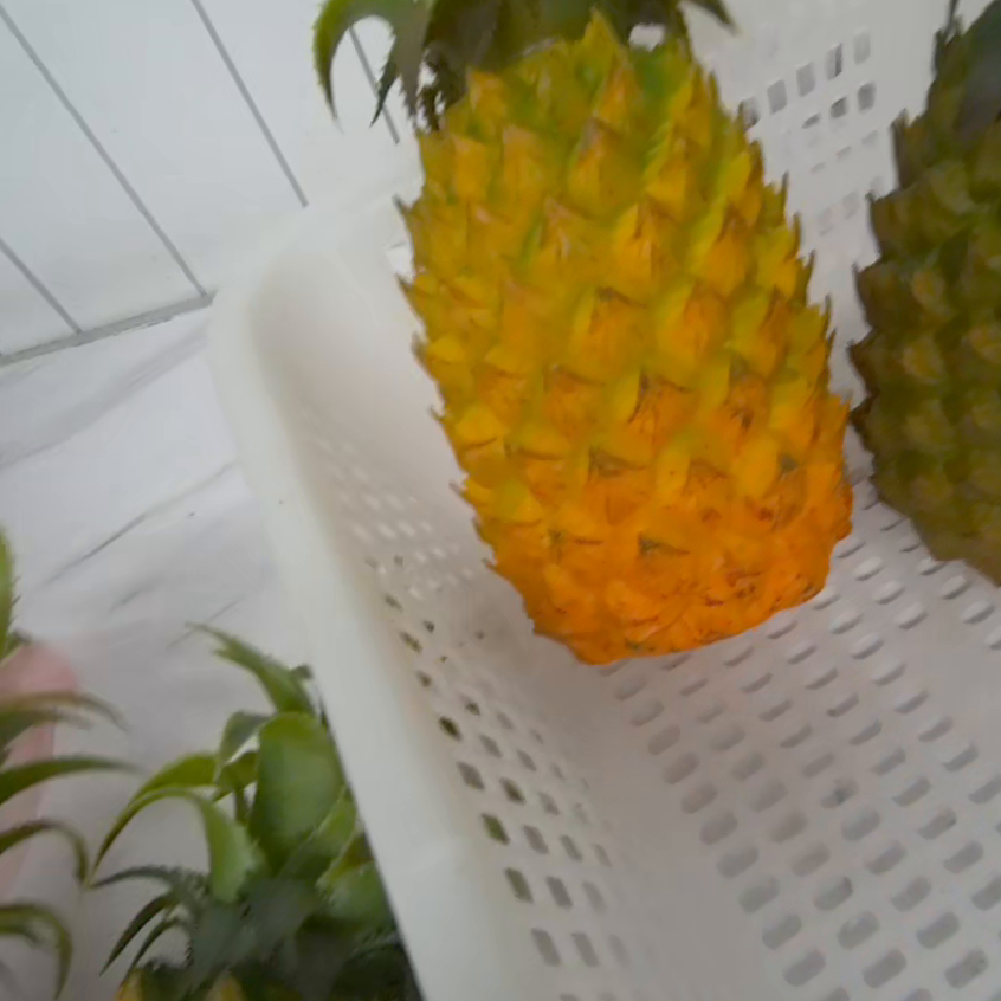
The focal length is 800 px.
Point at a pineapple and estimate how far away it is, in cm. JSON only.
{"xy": [611, 272], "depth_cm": 15.7}
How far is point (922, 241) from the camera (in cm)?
16.1
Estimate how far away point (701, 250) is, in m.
0.159
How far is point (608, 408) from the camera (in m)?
0.165
